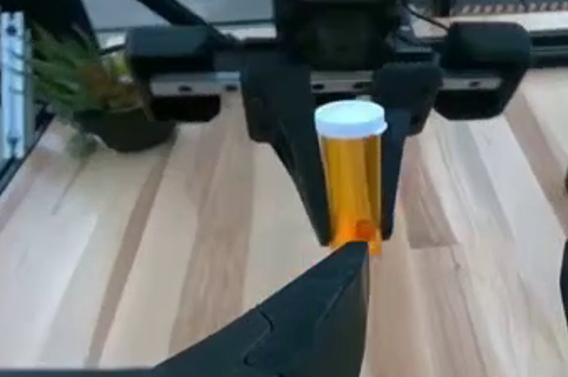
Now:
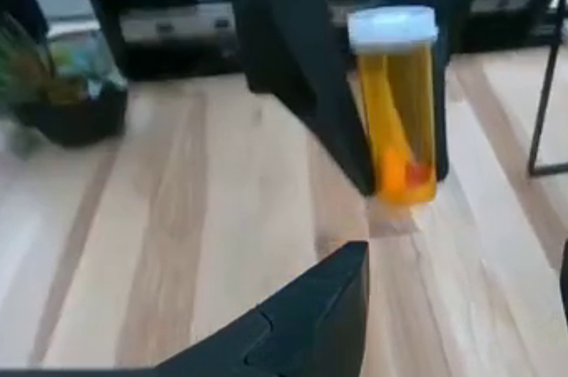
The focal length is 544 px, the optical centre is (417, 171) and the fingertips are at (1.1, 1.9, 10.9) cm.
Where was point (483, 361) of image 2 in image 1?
[522, 374]
